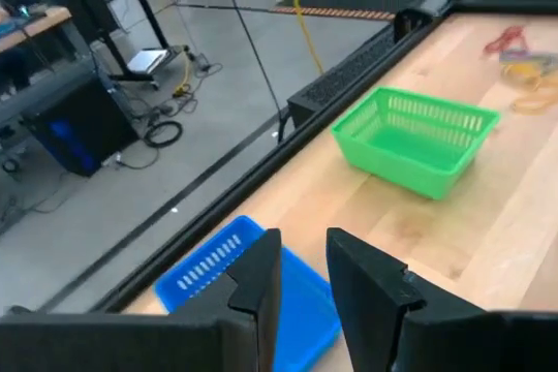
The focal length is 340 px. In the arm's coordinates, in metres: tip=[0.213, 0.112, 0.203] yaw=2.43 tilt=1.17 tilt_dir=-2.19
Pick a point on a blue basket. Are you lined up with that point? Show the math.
Blue basket: pixel (301, 308)
Going straight down, the gripper lands: below the picture
Offset right in the picture ≈ -0.026 m
Offset up in the picture ≈ 0.086 m
Picture right, in the arm's axes = (cos(yaw), sin(yaw)) = (cos(2.43), sin(2.43)) = (-0.757, 0.653)
Picture up, in the arm's axes = (-sin(yaw), cos(yaw)) = (-0.653, -0.757)
Move = offset right * picture right + offset up * picture up = -0.026 * (-0.757, 0.653) + 0.086 * (-0.653, -0.757) = (-0.036, -0.082) m
Target = tip + move = (0.213, 0.112) + (-0.036, -0.082) = (0.177, 0.030) m
Distance to move = sqrt((-0.036)^2 + (-0.082)^2) = 0.090 m
Lined up (within 0.02 m)? 0.090 >= 0.02, so no
